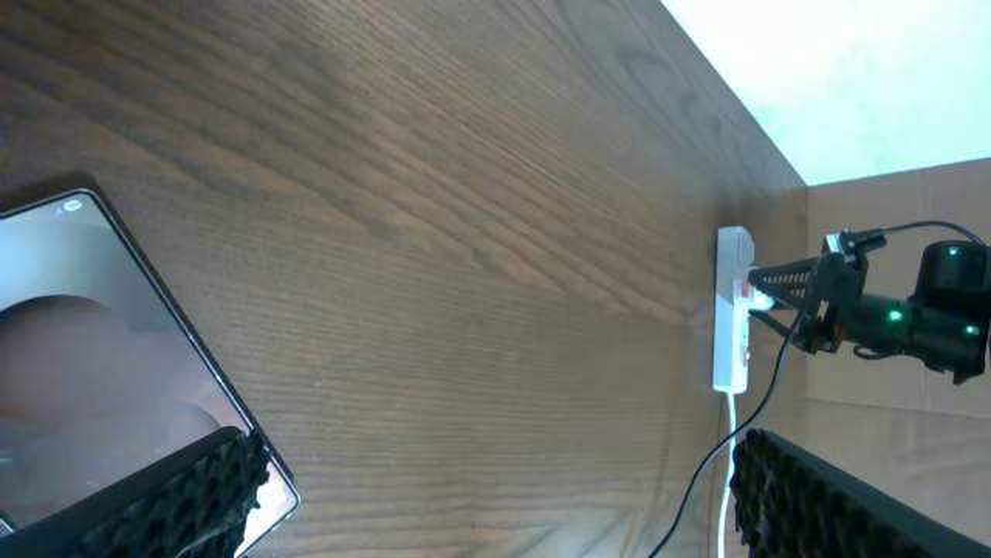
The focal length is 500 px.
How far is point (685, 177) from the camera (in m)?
0.577
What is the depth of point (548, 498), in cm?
38.1
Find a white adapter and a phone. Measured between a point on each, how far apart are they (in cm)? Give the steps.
White adapter: at (740, 299), depth ≈ 59.4 cm
Phone: at (118, 392), depth ≈ 18.8 cm
Gap across the image ≈ 43.1 cm
Depth gap = 59.4 − 18.8 = 40.6 cm
Distance = √(gap across the image² + depth gap²) = √(43.1² + 40.6²) = 59.2 cm
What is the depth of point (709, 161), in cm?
63.1
